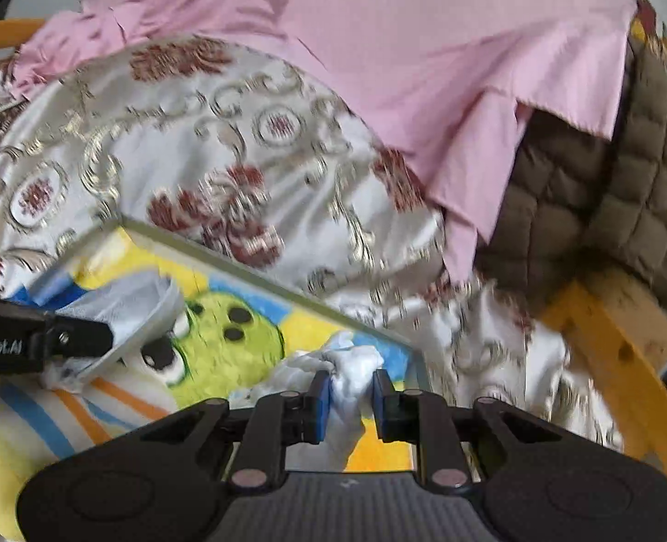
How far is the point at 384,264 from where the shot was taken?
407 millimetres

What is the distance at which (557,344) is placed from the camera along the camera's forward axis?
14.46 inches

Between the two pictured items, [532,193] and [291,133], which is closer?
[291,133]

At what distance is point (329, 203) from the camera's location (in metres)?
0.381

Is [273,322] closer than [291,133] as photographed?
Yes

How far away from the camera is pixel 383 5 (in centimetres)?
60.3

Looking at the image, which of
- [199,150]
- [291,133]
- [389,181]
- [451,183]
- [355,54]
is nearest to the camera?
[199,150]

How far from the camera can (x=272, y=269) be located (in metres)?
0.360

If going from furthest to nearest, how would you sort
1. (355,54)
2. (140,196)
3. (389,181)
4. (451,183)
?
(355,54) → (451,183) → (389,181) → (140,196)

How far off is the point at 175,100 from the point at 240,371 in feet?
1.024

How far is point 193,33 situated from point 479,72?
58.8 centimetres

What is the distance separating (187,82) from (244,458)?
0.437 m

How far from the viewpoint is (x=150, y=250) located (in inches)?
11.98

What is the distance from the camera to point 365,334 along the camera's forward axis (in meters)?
0.353

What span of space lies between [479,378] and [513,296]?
21.9 cm

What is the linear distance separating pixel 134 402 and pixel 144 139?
26.6cm

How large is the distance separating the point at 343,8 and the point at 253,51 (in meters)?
0.324

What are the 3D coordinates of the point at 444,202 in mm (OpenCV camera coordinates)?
(173, -109, 510)

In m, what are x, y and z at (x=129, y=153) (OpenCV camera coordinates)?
(-0.215, -0.127, 0.299)

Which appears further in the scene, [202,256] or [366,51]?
[366,51]

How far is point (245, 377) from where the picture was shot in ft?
0.865

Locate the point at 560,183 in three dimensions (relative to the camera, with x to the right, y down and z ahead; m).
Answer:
(0.399, -0.165, 0.497)

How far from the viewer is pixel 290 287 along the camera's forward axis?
340mm
